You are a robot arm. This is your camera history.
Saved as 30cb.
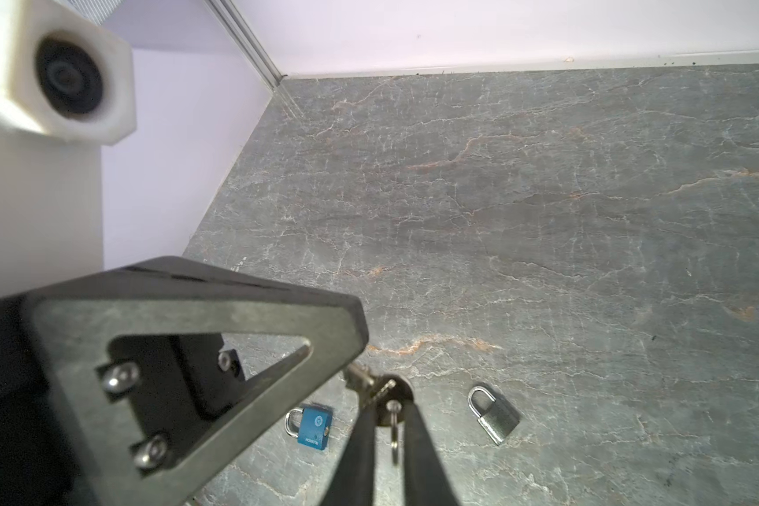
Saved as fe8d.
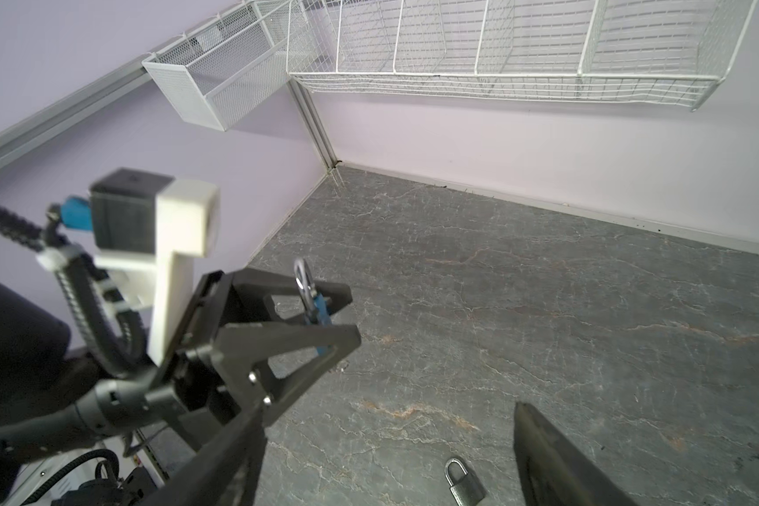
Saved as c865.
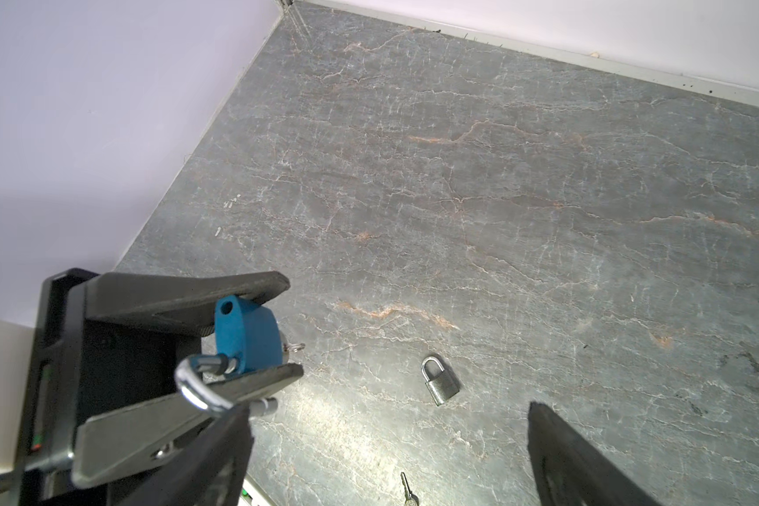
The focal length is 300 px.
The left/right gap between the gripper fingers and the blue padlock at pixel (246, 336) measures 6.4 centimeters to the left.
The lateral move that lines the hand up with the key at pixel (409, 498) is 2.7 centimeters to the right.
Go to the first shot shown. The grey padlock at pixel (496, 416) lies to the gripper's right.
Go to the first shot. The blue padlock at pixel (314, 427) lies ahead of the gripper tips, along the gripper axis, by 16.8 centimeters.
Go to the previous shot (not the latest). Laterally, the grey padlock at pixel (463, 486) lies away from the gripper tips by 9.4 centimeters to the right.
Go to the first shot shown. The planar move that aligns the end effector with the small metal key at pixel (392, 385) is 0.3 centimeters to the right and 0.9 centimeters up.
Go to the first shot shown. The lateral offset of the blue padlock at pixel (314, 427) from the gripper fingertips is 8.6 centimeters to the left.
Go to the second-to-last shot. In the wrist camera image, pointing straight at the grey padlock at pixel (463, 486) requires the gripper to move down.
